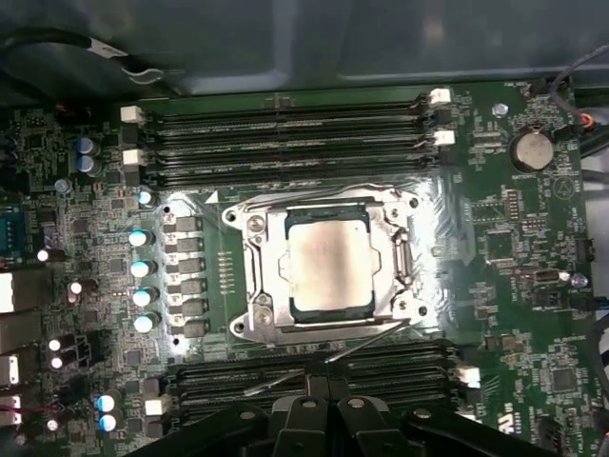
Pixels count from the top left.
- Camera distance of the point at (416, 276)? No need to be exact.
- approximately 198mm
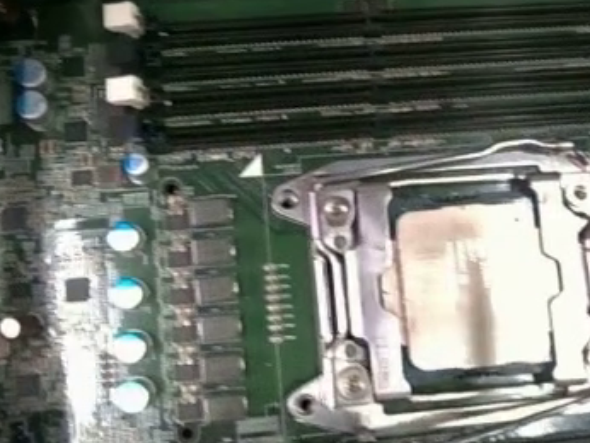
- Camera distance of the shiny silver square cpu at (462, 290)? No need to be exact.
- approximately 183mm
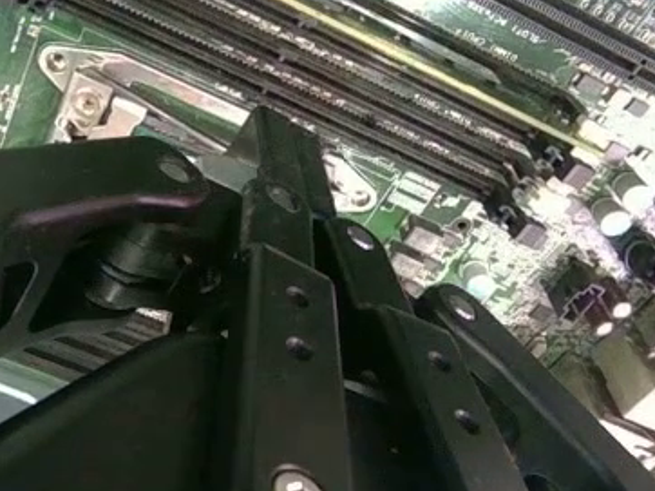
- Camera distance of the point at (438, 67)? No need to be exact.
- approximately 187mm
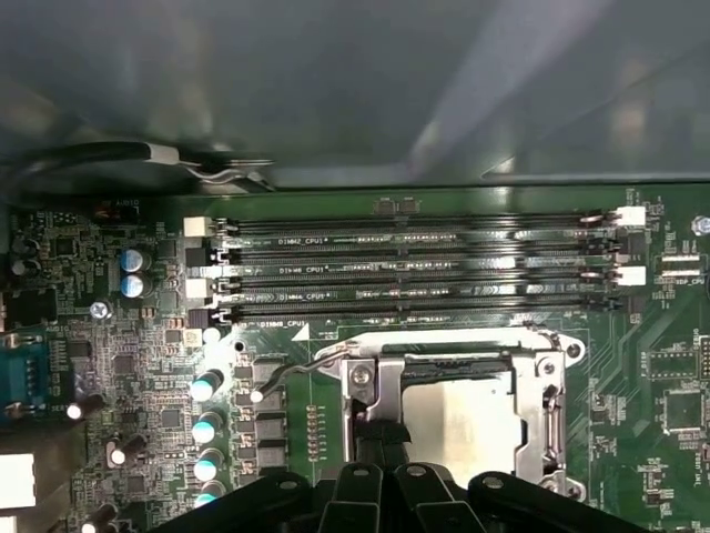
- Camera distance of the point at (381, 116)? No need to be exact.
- approximately 92mm
